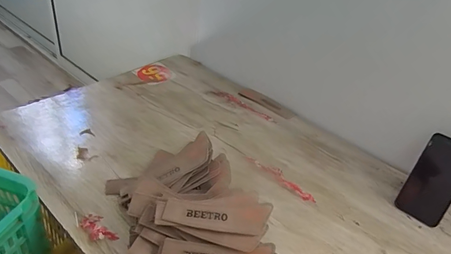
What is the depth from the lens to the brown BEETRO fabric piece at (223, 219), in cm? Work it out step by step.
Opposite edges: (162, 215), (268, 219)
Real size across the view ≈ 16.0 cm
Apparent size = √((268 − 162)² + (219 − 215)²) = 106 px
Focal length ≈ 340 px
Distance = focal length × real size ÷ apparent size = 340 × 16.0 ÷ 106 = 51.3 cm
